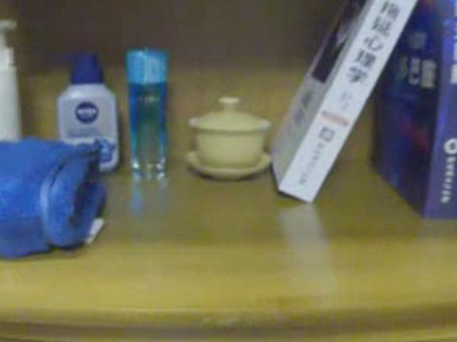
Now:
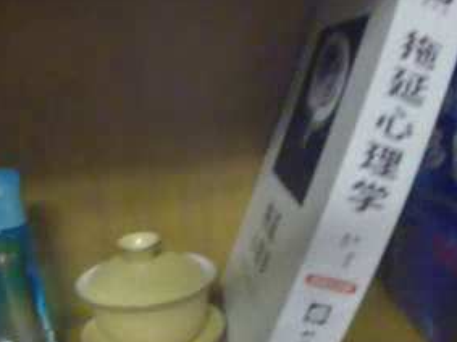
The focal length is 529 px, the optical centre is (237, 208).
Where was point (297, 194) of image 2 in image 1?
[322, 79]
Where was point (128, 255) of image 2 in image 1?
[221, 109]
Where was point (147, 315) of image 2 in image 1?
[231, 137]
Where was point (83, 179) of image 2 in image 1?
[194, 68]
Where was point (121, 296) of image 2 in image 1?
[217, 125]
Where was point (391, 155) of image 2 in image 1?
[370, 57]
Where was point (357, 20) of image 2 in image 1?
out of view
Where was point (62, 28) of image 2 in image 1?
out of view
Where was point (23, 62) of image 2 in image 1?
out of view
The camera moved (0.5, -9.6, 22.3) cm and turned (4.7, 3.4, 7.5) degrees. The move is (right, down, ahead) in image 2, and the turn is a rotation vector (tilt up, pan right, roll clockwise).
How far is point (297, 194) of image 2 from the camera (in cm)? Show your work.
In image 1: (322, 79)
Lens distortion: too large to triangulate
Estimated depth ≈ 25.8 cm
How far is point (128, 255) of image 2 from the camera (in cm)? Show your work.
In image 1: (221, 109)
Lens distortion: too large to triangulate
Estimated depth ≈ 29.1 cm
